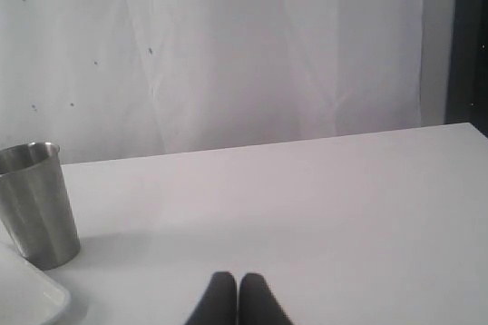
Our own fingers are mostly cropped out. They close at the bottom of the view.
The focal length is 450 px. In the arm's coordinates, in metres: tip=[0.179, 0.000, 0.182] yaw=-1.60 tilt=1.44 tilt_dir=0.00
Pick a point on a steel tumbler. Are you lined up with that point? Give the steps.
Steel tumbler: at (30, 205)
Going straight down, the gripper lands: below the picture
Offset right in the picture ≈ -0.224 m
Offset up in the picture ≈ 0.313 m
Picture right, in the arm's axes = (cos(yaw), sin(yaw)) = (cos(-1.60), sin(-1.60)) = (-0.029, -1.000)
Picture up, in the arm's axes = (-sin(yaw), cos(yaw)) = (1.000, -0.029)
Move = offset right · picture right + offset up · picture up = -0.224 · (-0.029, -1.000) + 0.313 · (1.000, -0.029) = (0.319, 0.215) m
Goal = tip + move = (0.179, 0.000) + (0.319, 0.215) = (0.498, 0.215) m
Length of the move = √(0.319² + 0.215²) = 0.385 m
Lined up (within 0.02 m)? 0.385 ≥ 0.02, so no
